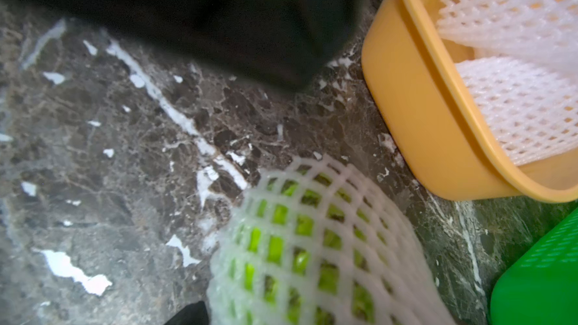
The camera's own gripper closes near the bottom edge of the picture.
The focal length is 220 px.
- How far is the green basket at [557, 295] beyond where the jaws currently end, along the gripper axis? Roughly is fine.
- ~24 millimeters
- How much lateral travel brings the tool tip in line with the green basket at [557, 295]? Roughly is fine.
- 139 millimeters right
